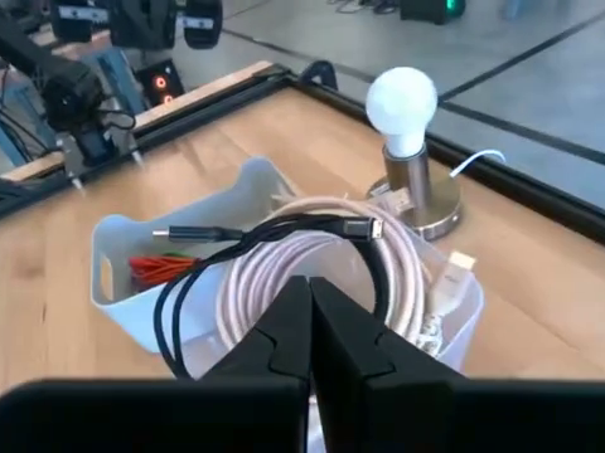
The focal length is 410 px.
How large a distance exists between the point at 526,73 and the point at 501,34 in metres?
0.64

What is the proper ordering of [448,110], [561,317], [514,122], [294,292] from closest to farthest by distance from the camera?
[294,292] → [561,317] → [514,122] → [448,110]

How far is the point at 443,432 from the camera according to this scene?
0.135ft

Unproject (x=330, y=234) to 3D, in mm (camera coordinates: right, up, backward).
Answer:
(19, -6, -294)

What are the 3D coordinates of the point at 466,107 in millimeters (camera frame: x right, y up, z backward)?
(866, 632, -2231)

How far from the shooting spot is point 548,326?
12.66 inches

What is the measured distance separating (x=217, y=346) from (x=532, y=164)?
5.876 ft

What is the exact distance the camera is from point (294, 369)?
0.201 feet

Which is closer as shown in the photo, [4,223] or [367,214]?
[367,214]

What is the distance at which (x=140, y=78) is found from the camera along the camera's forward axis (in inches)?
94.05

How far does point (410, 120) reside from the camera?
346 mm

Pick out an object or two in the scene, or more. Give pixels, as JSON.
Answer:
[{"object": "black cable", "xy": [247, 235]}]

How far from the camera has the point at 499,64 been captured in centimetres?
252.0

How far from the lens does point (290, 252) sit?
30.5 cm

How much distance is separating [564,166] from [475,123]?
1.646 feet

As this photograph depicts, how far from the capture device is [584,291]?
1.103 ft

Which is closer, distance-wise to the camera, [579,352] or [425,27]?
[579,352]

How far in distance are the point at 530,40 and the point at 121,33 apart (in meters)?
2.92
